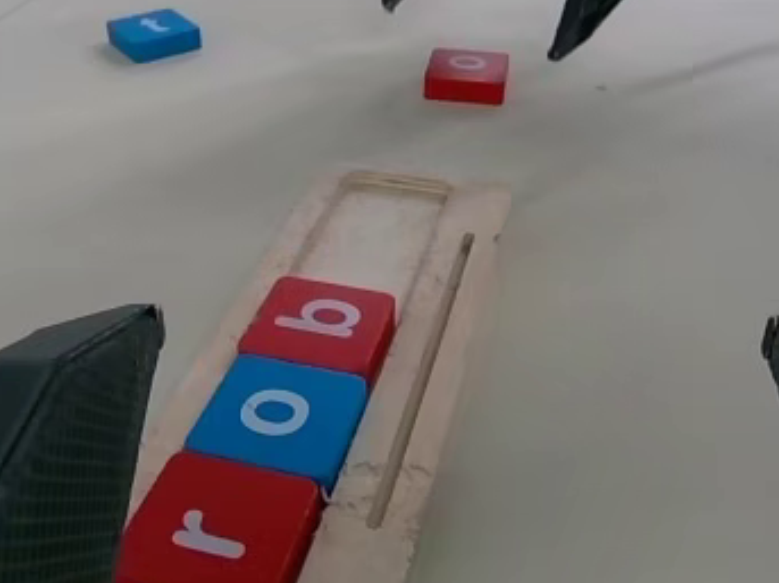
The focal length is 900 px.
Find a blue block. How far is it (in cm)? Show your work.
Location: (278, 416)
Edges: (215, 395), (352, 436)
Size in the image = sqrt((352 - 215)^2 + (436 - 395)^2) = 143 px
Real size: about 3.3 cm
Distance = focal length * real size / size in the image = 900 * 3.3 / 143 = 20.8 cm
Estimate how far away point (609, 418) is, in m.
0.219
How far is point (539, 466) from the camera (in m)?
0.206
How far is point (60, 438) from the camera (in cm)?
7.1
